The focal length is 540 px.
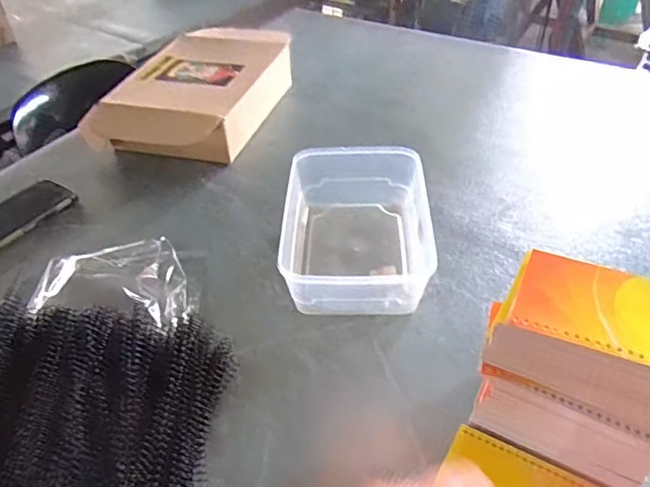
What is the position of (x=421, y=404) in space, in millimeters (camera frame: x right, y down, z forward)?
(88, 148, 479)

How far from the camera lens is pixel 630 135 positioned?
0.87 metres

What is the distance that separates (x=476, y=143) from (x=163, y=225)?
497mm

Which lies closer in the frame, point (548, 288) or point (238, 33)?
point (548, 288)

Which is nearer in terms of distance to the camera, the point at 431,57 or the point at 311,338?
the point at 311,338

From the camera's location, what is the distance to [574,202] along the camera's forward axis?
28.52 inches

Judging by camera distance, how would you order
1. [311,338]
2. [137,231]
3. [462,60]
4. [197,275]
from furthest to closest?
[462,60]
[137,231]
[197,275]
[311,338]

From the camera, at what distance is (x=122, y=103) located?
0.83 m

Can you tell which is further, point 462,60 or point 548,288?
point 462,60

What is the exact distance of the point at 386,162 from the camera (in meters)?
0.70

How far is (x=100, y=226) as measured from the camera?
2.440ft

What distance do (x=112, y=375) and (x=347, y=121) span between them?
59.3 cm

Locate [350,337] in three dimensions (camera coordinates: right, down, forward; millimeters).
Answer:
(26, 98, 550)

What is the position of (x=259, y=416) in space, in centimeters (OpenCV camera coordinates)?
(-5.9, 15.6, 47.2)

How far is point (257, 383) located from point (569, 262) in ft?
0.95

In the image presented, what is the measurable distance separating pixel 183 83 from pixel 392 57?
1.489 feet

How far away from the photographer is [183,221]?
70.2cm

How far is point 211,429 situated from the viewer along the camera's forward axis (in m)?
0.46

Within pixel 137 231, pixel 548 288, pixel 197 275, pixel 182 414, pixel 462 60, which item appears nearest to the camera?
pixel 548 288

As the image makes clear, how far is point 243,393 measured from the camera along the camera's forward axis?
1.617 feet

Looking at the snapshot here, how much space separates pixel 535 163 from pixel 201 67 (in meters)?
0.56

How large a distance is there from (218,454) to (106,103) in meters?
0.60

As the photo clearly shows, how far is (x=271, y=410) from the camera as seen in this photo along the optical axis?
47.6cm
